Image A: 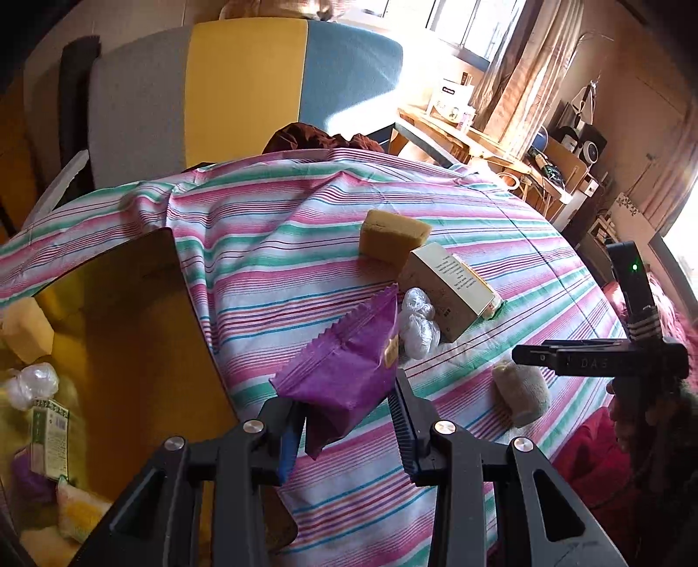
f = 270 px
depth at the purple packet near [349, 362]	8.5 cm.
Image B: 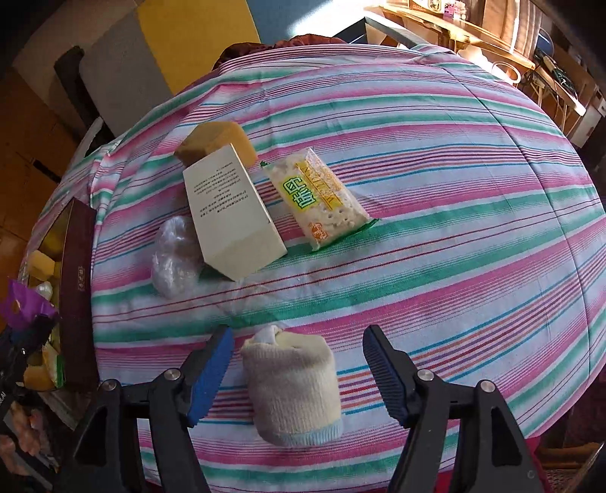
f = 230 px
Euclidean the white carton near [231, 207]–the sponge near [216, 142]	7.8 cm.
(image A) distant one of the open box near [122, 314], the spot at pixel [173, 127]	The spot at pixel [173, 127].
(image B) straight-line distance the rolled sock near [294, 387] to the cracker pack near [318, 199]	13.2 cm.
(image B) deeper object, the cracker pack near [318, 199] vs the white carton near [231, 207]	The cracker pack.
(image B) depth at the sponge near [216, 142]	17.5 cm.
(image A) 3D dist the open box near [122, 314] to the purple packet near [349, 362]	25.5 cm.
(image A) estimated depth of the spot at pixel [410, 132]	78.8 cm.
